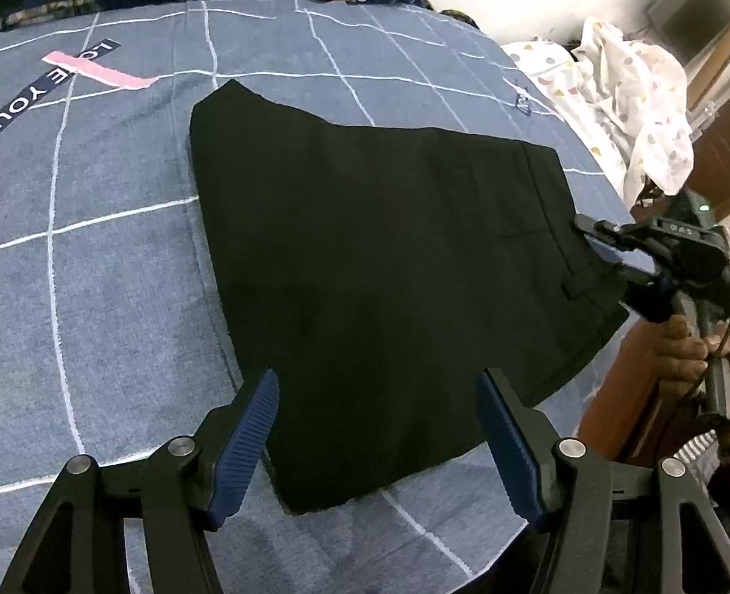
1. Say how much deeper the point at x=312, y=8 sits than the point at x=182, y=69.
12.2 cm
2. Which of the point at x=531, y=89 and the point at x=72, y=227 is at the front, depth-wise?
The point at x=72, y=227
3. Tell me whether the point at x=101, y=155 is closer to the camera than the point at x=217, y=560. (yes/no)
No
